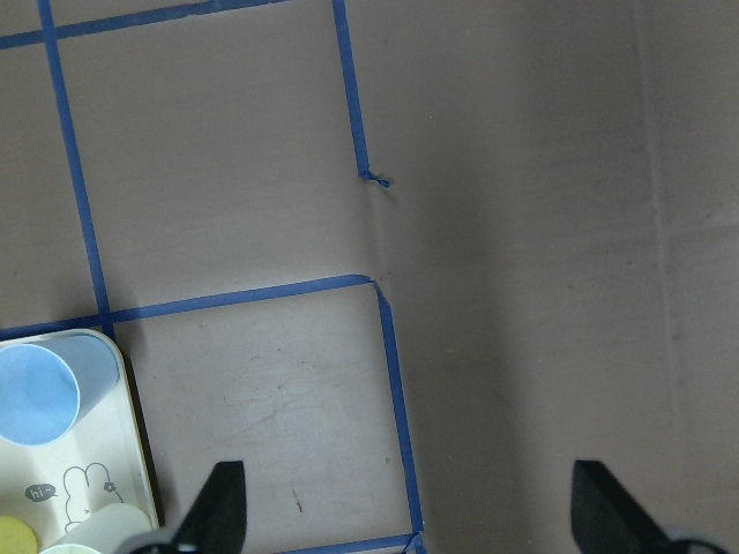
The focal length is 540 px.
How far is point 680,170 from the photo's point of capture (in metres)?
0.447

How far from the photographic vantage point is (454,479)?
47.5cm

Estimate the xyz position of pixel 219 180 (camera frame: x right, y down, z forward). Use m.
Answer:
(-0.128, -0.083, 0.450)

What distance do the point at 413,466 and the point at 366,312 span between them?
14.4 cm

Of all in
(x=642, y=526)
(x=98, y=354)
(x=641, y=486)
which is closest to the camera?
(x=642, y=526)

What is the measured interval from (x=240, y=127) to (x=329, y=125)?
0.243ft

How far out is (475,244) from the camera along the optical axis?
1.489 feet

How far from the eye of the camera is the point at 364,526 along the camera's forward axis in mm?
480

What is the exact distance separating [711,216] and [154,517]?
54.9 centimetres

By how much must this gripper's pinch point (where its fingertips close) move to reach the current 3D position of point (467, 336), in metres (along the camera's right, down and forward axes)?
(0.069, -0.008, 0.302)

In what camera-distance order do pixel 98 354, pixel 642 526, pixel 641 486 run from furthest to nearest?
1. pixel 641 486
2. pixel 98 354
3. pixel 642 526

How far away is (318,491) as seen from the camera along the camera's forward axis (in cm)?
47.7

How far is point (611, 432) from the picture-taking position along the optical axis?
46.9 centimetres

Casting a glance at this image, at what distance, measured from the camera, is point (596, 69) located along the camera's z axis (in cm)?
43.9

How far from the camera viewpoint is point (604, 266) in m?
0.455

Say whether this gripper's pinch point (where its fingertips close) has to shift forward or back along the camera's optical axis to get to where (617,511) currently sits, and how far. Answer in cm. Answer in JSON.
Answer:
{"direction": "back", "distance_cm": 4.2}

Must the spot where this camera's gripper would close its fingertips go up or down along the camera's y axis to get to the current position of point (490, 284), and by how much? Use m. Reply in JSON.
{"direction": "up", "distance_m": 0.053}

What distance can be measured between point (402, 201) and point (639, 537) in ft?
1.188

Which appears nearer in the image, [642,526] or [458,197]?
[642,526]

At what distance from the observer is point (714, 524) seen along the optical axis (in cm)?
47.7

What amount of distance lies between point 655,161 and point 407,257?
222 mm

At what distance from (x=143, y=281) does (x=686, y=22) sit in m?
0.501

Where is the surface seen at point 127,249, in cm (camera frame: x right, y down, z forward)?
(-20.9, -2.5, 45.7)

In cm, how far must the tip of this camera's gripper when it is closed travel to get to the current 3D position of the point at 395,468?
33.3

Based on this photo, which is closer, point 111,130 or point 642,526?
point 642,526

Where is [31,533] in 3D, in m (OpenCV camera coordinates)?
(-0.305, 0.228, 0.477)
